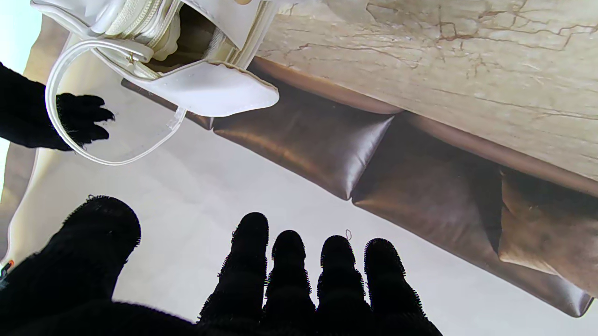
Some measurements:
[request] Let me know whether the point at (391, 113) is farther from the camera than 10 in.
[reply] Yes
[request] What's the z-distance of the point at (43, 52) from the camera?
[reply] Approx. 34.3 in
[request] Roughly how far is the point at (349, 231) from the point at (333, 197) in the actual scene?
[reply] Approx. 3.1 in
